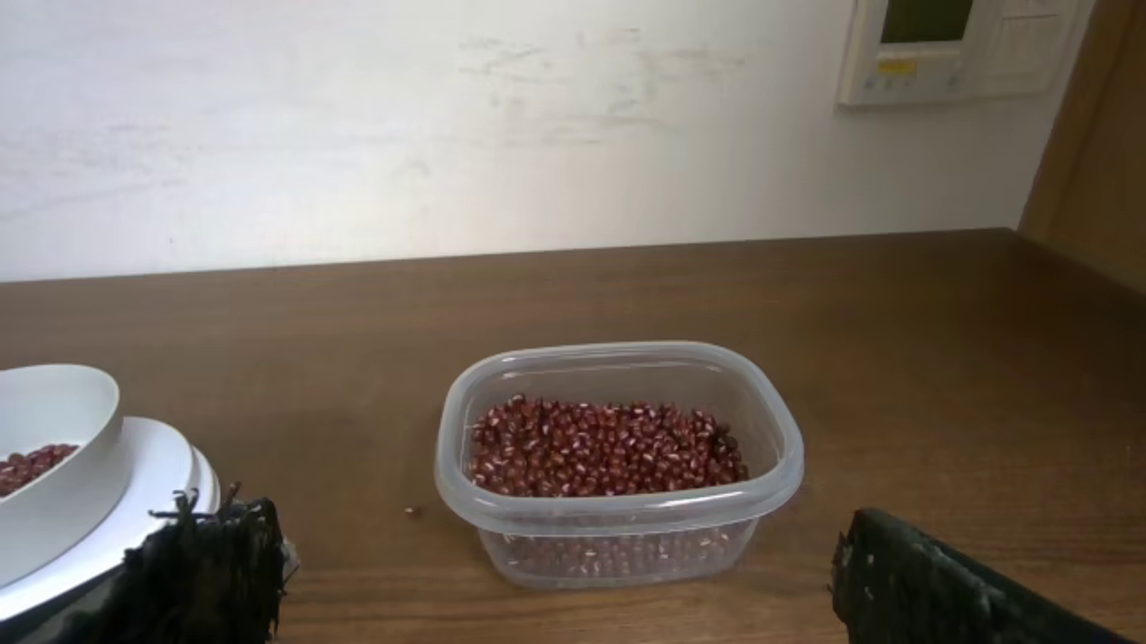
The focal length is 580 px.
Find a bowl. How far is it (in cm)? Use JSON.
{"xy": [598, 542], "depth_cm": 24.4}
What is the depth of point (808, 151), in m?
0.597
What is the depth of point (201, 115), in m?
0.539
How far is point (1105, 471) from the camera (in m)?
0.329
